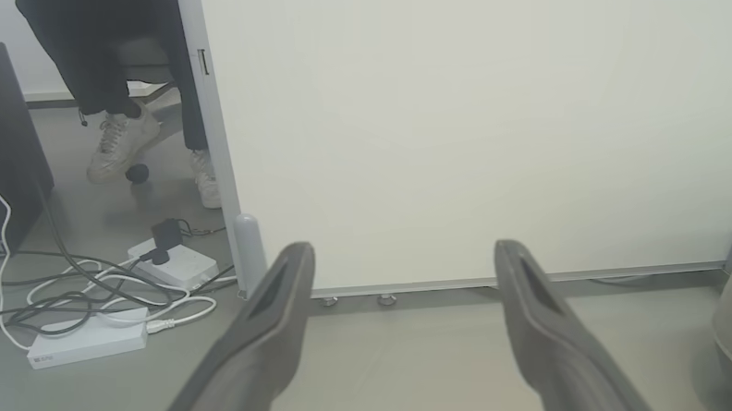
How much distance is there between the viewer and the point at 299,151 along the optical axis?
2.360 ft

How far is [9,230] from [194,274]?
0.527 m

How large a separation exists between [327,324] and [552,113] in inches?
21.82

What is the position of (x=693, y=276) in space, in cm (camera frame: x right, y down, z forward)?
(69.8, 15.4, 90.7)

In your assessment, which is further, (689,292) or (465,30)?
(689,292)

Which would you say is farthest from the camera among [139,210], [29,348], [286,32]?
[139,210]

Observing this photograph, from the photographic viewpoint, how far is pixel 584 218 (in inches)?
31.33

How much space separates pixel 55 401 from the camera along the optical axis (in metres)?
0.766

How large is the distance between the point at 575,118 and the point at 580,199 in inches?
6.16

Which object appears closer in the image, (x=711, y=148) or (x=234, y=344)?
(x=234, y=344)

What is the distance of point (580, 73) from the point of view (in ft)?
2.183

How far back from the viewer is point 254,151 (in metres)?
0.717

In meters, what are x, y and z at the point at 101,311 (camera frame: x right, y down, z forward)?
(-0.509, 0.205, 0.929)

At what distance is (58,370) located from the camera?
0.830 metres

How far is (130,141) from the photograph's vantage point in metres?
1.416

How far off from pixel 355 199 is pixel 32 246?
3.135 feet

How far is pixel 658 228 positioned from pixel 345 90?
634 millimetres

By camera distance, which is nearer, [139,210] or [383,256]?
[383,256]

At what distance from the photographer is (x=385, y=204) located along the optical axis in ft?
2.533

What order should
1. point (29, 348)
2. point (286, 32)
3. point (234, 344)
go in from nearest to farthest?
point (234, 344), point (286, 32), point (29, 348)

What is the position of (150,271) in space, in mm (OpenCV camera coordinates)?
(-478, 146, 1065)

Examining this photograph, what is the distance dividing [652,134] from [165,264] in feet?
3.345

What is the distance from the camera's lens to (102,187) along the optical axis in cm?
155.3
